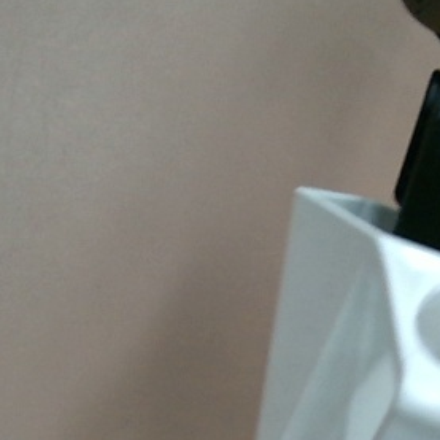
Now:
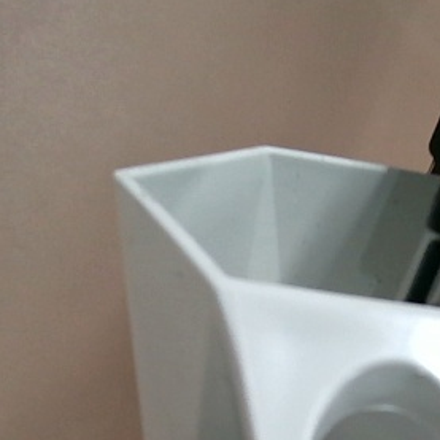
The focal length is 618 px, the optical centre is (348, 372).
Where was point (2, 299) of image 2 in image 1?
[52, 325]
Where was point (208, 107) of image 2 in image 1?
[221, 148]
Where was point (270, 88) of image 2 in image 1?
[274, 128]
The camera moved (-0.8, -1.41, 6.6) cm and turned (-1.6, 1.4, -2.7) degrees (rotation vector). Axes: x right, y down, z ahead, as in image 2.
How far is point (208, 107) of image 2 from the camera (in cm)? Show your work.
Match in image 1: (221, 148)
Lens distortion: small
With the camera's turn undone = (221, 148) rotated by (1.6, -1.4, 2.7) degrees = (215, 121)
Shift in y = 121 − 107 = 14 px
Pixels from centre = 121 − 372 = -251 px
Depth = (focal length × move down − pixels from centre × move ahead) ÷ shift = (618 × (-1.41) − (-251) × 6.6) ÷ 14 = (-871.38 − (-1656.6)) ÷ 14 = 785.22 ÷ 14 = 56.1 cm
